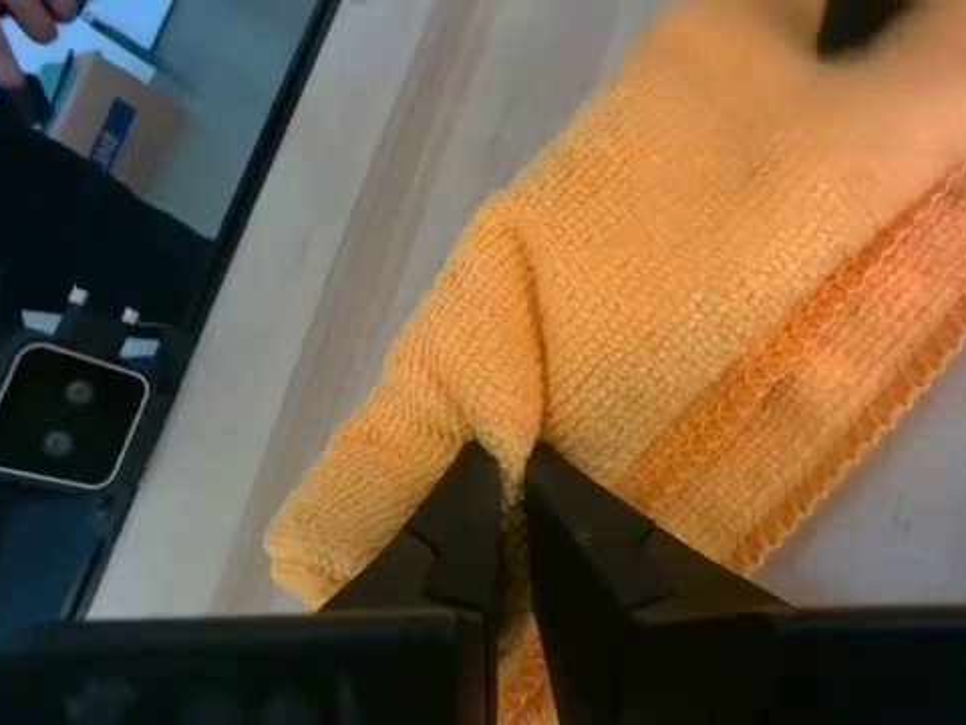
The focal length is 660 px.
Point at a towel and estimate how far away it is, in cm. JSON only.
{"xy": [725, 278], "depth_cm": 9.3}
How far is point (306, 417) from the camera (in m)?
0.188
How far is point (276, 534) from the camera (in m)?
0.107
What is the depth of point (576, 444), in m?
0.099
